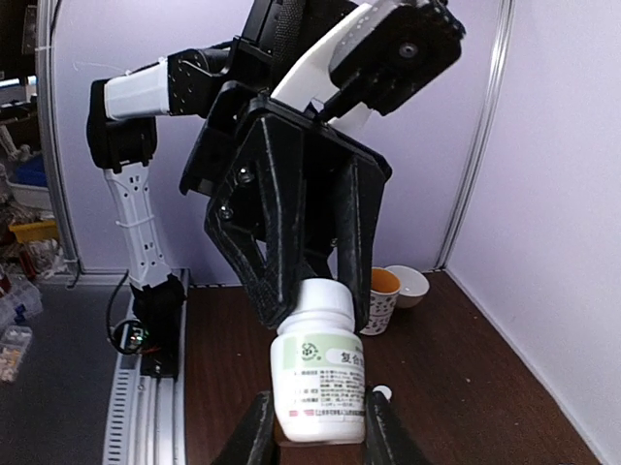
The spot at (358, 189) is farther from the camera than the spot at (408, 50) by 3 centimetres.
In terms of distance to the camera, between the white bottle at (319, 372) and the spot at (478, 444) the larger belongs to the spot at (478, 444).
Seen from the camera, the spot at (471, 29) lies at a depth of 64 centimetres.
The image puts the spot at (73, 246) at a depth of 63 centimetres.
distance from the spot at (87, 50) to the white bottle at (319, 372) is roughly 69 centimetres
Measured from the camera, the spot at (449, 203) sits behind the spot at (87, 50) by 42 centimetres.
